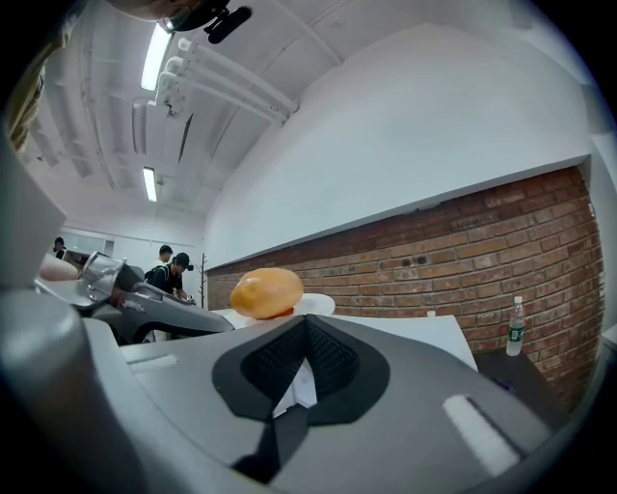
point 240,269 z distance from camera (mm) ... 1857
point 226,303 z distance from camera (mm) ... 2207
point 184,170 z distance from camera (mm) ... 2183
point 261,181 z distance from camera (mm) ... 1438
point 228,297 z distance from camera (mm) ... 2140
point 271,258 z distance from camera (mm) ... 1375
